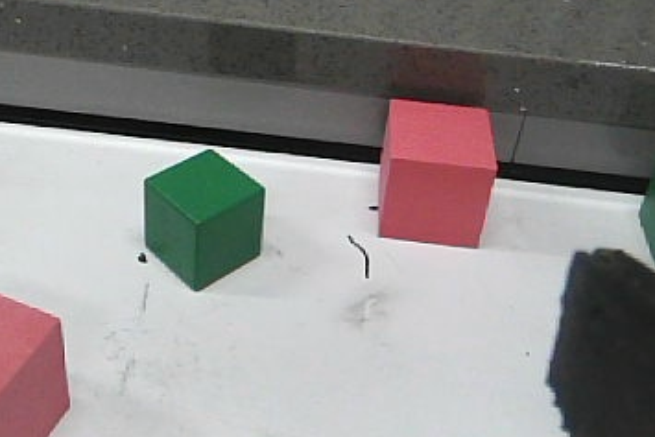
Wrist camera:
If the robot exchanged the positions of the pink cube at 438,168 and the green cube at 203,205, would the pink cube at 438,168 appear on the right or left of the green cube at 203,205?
Left
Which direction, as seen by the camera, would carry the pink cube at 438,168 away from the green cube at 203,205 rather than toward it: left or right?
Right
